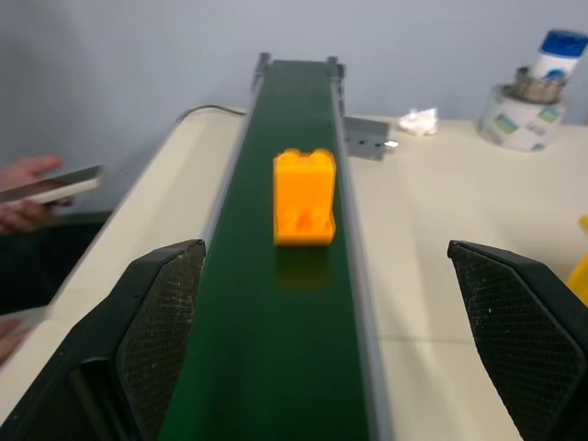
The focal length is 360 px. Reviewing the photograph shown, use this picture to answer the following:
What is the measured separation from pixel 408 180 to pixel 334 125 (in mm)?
124

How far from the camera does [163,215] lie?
35.5cm

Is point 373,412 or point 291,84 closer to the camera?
point 373,412

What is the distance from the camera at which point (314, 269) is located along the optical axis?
0.598 feet

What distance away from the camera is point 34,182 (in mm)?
483

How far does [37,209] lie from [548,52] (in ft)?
2.169

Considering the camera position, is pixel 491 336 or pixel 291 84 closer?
pixel 491 336

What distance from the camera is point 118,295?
2.62 inches

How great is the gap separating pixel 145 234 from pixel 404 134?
363mm

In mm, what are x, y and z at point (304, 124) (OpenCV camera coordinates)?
(10, -91, 338)

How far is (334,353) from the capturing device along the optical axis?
0.145 metres

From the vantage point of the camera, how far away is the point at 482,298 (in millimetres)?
86

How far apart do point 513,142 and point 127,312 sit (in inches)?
21.49

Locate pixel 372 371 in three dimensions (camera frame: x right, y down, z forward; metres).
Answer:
(0.031, 0.058, 0.141)

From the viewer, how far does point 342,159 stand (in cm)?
28.8

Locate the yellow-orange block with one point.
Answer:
(305, 197)

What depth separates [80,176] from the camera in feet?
1.588

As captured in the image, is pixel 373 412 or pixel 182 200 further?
pixel 182 200
